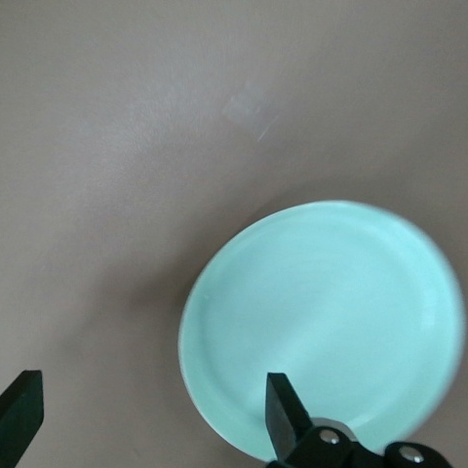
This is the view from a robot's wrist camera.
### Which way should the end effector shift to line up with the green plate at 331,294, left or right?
Right

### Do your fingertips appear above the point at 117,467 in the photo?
Yes

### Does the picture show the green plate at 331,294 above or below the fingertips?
Above

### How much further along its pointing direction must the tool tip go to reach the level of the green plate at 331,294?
Approximately 82 mm

